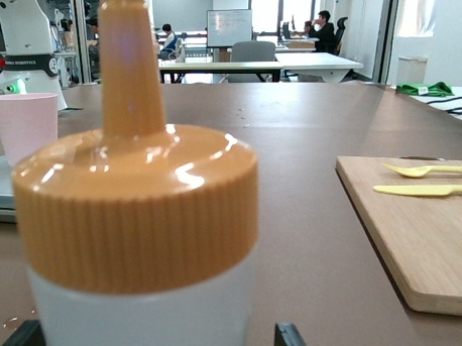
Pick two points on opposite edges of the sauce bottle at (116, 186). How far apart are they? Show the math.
Real span ≈ 5.5 cm
Opposite edges: (13, 186), (257, 186)
Span in pixels = 257 - 13 = 244 px
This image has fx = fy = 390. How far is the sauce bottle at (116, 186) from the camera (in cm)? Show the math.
Distance = focal length · real span / span in pixels = 390 · 5.5 / 244 = 8.8 cm
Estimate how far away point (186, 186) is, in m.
0.08
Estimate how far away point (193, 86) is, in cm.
151.2
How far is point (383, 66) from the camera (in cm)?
151.9
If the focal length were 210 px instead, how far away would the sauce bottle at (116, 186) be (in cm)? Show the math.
Distance = focal length · real span / span in pixels = 210 · 5.5 / 244 = 4.7 cm
